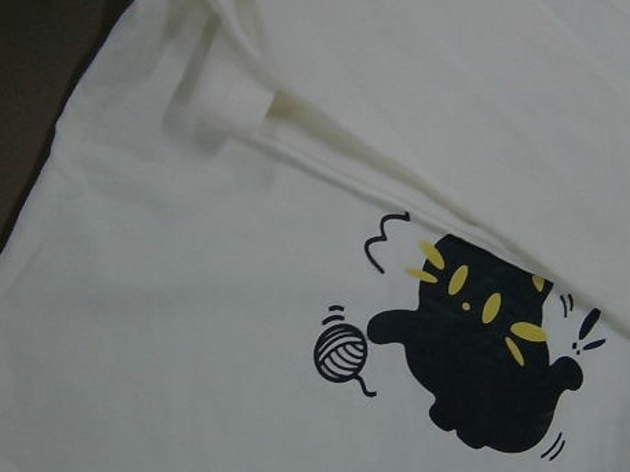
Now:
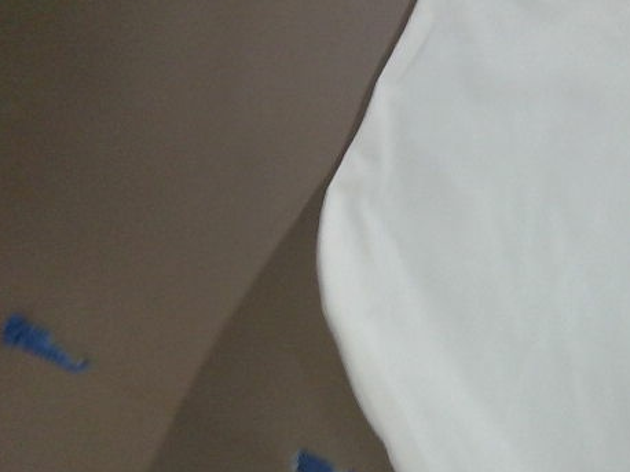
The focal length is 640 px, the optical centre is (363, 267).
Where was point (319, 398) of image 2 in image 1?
out of view
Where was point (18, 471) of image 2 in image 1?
out of view
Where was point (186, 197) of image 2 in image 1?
out of view
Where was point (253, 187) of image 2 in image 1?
out of view
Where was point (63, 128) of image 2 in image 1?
out of view
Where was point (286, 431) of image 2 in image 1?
out of view
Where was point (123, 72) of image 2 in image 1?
out of view
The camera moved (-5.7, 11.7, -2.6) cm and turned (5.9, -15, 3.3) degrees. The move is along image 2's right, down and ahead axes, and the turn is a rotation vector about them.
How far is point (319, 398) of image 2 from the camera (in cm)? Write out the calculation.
Match in image 1: out of view, so can't triangulate
Depth ≈ 28.6 cm
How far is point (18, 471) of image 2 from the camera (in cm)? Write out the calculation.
Match in image 1: out of view, so can't triangulate
Depth ≈ 26.6 cm
